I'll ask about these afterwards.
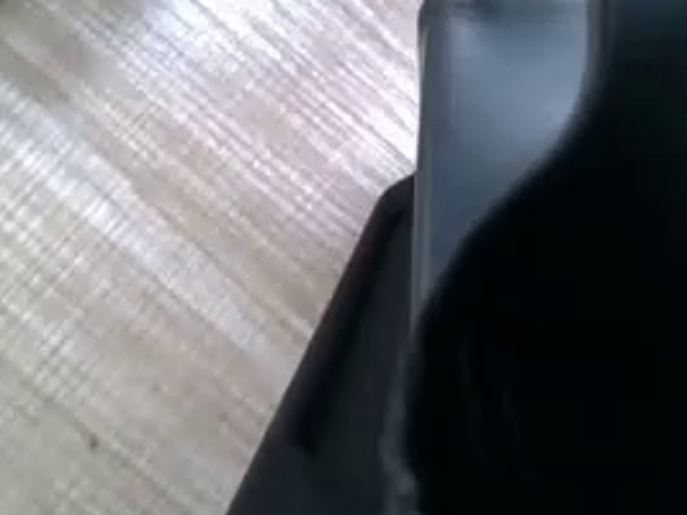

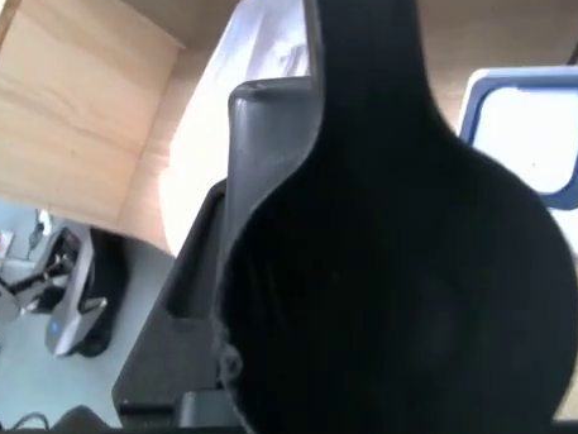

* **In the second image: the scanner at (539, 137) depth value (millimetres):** 282
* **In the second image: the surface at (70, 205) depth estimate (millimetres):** 633
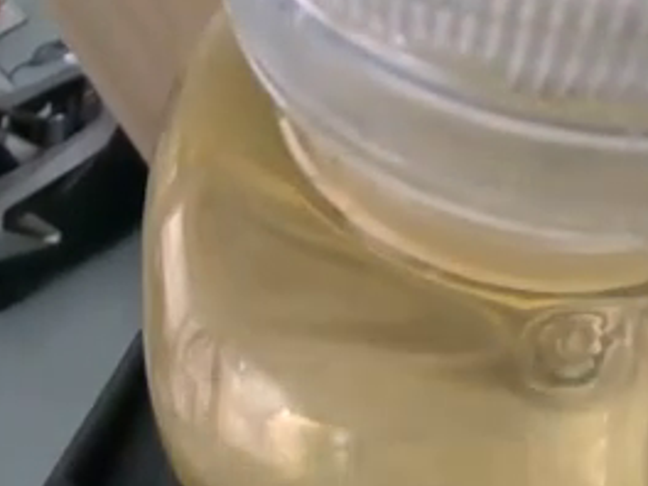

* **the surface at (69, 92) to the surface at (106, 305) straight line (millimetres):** 537
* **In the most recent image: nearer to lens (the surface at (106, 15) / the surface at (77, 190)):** surface at (106, 15)
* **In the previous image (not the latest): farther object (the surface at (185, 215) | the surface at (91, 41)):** surface at (91, 41)
